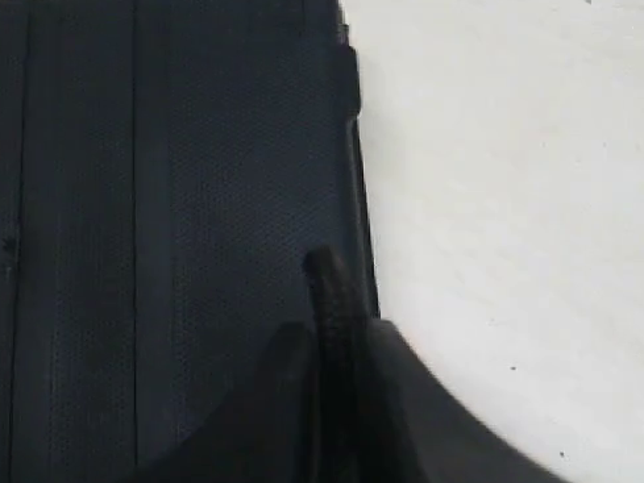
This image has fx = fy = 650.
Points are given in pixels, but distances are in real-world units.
Please determine how far apart the point at column 626, row 195 and the point at column 369, row 378 are.
About 211 mm, straight-line.
What distance separates the point at column 220, row 88 from the camera?
It's 223 mm away.
Is it the point at column 369, row 378 or the point at column 153, row 90 that's farther from the camera?
My answer is the point at column 153, row 90.
Need to know the nearer one: the point at column 626, row 195 or the point at column 350, row 175.
The point at column 350, row 175 is nearer.
distance from camera to the point at column 428, row 24?
The point at column 428, row 24 sits about 297 mm away.
distance the point at column 5, row 303 and the point at column 220, row 88
Estimated: 98 mm.
Tell me how far into the scene the point at column 5, row 303 sits, measured from the camera.
Estimated at 203 mm.
